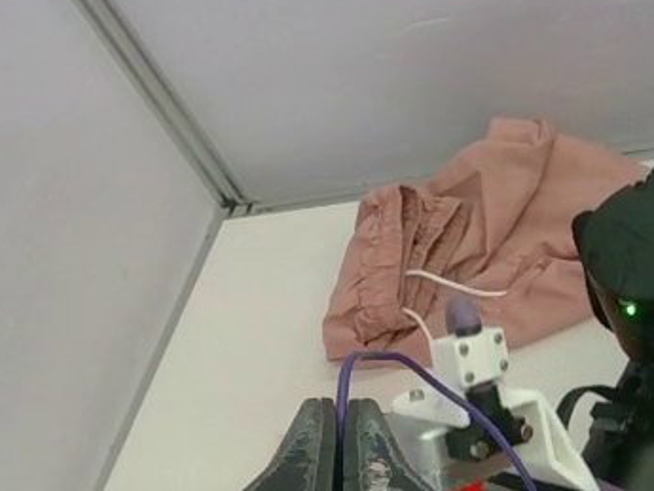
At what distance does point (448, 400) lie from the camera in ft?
0.856

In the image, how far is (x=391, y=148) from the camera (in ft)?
3.402

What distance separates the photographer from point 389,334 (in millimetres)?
786

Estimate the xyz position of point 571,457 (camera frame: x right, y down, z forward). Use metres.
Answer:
(0.082, 0.072, 0.268)

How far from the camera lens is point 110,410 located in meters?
0.929

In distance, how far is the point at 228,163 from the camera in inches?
44.62

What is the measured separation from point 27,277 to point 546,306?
52.5 cm

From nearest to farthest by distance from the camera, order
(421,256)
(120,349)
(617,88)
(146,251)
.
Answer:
(421,256)
(617,88)
(120,349)
(146,251)

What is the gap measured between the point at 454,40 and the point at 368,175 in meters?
0.236

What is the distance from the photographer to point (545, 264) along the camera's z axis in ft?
2.543

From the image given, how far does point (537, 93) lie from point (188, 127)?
448 millimetres

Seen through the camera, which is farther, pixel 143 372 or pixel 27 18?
pixel 143 372

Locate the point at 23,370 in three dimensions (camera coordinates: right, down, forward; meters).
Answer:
(-0.308, 0.128, 0.833)

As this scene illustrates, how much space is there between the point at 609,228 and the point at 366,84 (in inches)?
28.06

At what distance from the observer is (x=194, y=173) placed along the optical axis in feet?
3.690

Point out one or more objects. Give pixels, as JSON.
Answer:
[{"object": "dark purple cable", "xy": [493, 431]}]

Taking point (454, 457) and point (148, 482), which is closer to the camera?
point (454, 457)

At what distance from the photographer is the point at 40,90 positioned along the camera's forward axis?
0.906 metres
